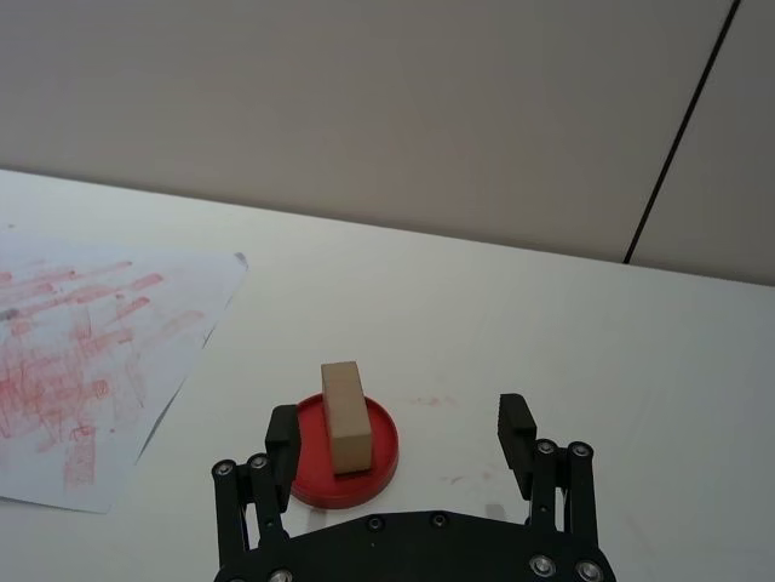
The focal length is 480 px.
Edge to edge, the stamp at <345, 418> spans 2.0 centimeters.
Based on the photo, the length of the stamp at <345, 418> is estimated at 5.5 centimeters.
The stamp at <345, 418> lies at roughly 22.6 centimeters from the camera.
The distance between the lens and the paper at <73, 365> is 28.2 centimeters.
